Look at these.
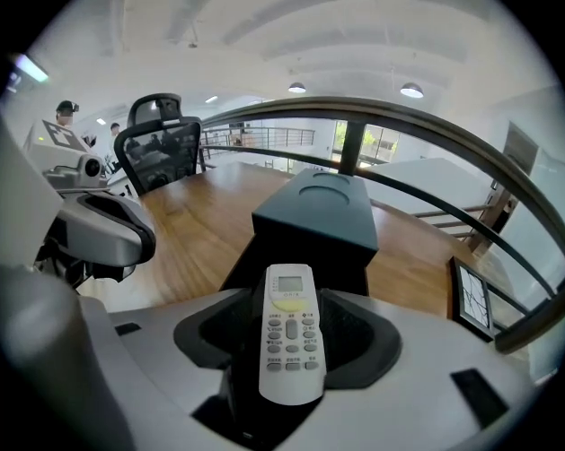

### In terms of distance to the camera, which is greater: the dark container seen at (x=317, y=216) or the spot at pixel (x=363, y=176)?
The spot at pixel (x=363, y=176).

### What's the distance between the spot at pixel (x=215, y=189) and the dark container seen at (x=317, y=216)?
I'd say 344 mm.

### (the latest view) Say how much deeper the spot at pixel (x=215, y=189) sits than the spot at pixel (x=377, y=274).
About 215 mm.

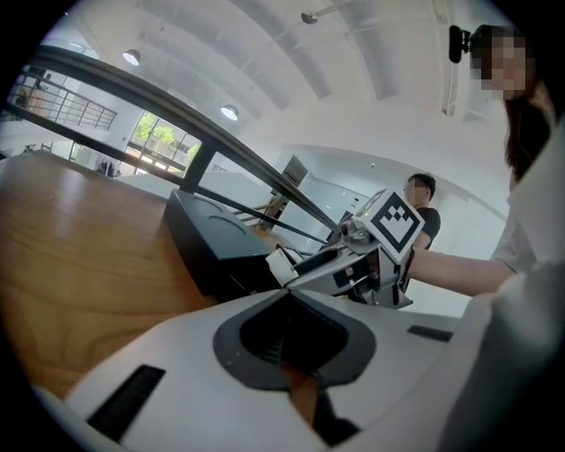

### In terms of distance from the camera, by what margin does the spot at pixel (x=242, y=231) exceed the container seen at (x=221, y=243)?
by 93 mm

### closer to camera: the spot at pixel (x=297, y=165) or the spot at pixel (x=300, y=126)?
It looks like the spot at pixel (x=300, y=126) is nearer.

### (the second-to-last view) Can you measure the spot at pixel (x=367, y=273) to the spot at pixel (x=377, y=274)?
My estimate is 14 mm.

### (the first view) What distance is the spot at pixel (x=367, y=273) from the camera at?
It's roughly 169 mm from the lens.

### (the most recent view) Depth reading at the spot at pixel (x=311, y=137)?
Looks like 2351 mm.

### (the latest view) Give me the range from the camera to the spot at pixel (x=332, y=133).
The camera is 2050 mm from the spot at pixel (x=332, y=133).

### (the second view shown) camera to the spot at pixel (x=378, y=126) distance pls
That's 1530 mm.

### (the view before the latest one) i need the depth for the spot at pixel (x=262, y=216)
I'd estimate 156 mm.

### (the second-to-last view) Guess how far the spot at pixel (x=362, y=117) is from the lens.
It's about 310 mm away.

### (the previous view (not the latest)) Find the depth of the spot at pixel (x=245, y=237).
Roughly 227 mm.

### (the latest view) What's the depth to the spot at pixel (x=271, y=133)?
3374 mm, roughly.

